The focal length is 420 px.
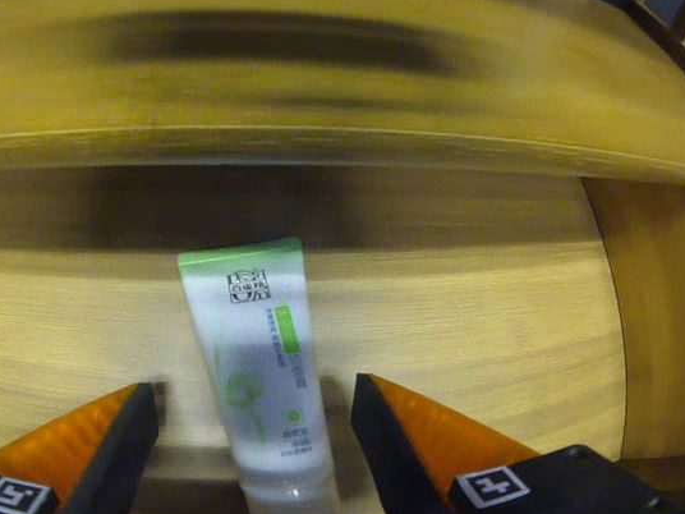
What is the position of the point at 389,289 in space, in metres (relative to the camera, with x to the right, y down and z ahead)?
(0.024, 0.019, 0.208)

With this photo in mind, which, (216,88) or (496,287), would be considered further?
(496,287)

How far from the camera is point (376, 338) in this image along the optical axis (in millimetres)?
198

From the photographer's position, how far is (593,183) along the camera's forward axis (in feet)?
0.835

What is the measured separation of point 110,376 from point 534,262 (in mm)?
239

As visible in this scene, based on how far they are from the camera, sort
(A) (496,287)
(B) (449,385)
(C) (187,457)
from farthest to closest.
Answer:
(A) (496,287), (B) (449,385), (C) (187,457)

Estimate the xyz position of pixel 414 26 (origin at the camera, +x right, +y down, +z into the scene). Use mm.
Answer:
(27, -81, 111)

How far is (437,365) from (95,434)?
6.16 inches

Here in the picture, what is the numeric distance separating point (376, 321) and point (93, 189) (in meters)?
0.164

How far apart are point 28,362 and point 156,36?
169 millimetres

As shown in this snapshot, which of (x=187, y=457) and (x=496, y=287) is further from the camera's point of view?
(x=496, y=287)

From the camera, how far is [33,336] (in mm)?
153

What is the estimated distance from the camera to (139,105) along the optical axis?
7.8cm

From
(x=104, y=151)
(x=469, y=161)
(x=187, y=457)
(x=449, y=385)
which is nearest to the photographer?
(x=104, y=151)

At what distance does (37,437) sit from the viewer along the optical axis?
8.6cm

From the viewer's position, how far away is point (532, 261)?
23.8 centimetres

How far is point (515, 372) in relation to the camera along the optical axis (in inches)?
8.26

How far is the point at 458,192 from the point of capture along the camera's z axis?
241 millimetres

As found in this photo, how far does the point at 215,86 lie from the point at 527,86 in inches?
3.66

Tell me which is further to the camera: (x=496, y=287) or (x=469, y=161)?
(x=496, y=287)

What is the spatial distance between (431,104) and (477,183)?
16.3cm

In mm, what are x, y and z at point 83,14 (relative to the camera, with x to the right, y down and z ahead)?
(-73, -83, 86)

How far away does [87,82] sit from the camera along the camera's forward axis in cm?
7.8
